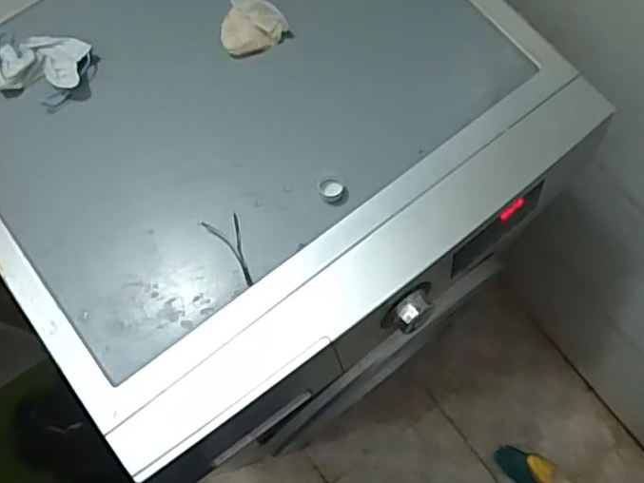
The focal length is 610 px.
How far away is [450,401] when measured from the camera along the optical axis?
4.393 feet

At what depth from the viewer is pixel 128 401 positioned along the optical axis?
21.97 inches

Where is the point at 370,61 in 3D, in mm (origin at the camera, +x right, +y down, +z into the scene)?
(53, -196, 663)

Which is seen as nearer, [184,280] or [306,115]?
[184,280]

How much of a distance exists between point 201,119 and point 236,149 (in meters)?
0.051

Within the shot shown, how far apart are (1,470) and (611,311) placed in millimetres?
1163

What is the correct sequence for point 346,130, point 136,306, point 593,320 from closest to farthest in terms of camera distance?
point 136,306
point 346,130
point 593,320

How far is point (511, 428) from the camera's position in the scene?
1324 mm

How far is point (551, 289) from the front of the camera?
118.5 cm

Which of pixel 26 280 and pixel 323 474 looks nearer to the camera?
pixel 26 280

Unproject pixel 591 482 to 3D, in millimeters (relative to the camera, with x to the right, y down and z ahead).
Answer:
(557, 499, 1264)

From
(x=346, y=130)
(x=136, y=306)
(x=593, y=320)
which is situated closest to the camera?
(x=136, y=306)

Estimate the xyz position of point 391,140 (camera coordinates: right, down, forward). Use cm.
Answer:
(7.2, -10.5, 63.5)

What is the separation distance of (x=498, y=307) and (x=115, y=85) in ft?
3.258

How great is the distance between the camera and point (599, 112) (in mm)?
622

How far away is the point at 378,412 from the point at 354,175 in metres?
0.826

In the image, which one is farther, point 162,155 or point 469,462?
point 469,462

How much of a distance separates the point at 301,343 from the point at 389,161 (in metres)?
0.249

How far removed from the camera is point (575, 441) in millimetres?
1301

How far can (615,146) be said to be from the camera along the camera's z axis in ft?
2.743

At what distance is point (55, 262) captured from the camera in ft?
1.930

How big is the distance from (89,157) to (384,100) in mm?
311

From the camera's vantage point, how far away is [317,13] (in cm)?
68.4
